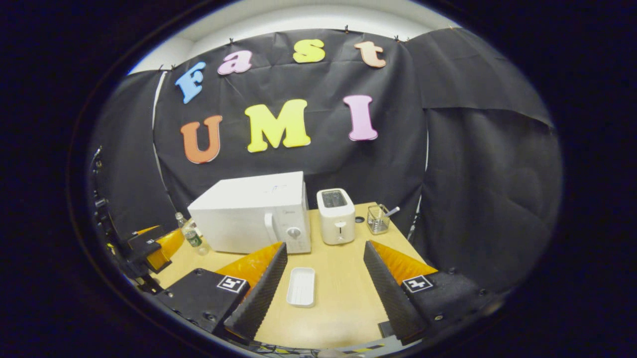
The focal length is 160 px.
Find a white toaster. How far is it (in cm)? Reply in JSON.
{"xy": [332, 198], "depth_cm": 62.7}
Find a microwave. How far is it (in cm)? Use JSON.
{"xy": [249, 213], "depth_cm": 42.8}
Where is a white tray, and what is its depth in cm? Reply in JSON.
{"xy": [301, 276], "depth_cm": 40.4}
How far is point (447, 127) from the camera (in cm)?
59.5
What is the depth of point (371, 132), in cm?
81.5
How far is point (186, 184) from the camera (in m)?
0.78
